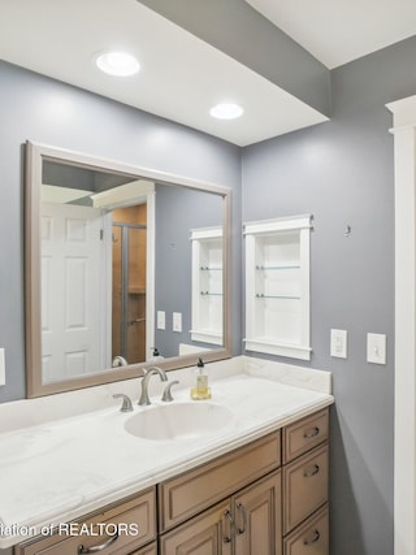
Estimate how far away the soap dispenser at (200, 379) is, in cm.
171.5
